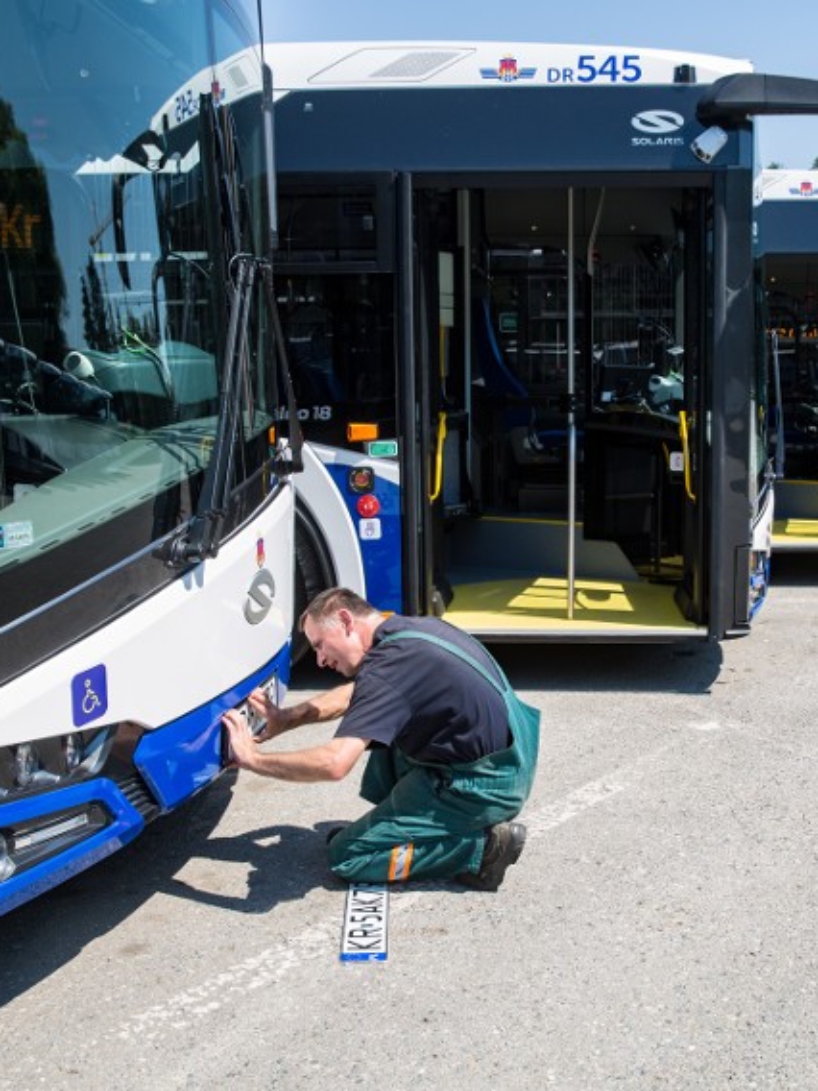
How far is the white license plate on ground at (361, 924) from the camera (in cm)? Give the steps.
Opposite edges: (365, 885), (363, 962)
True size ≈ 24.6 cm
Size in the image = √((365 − 363)² + (962 − 885)²) = 77 px
Focal length ≈ 1340 px
Depth = focal length × true size / size in the image = 1340 × 24.6 / 77 = 428.1 cm
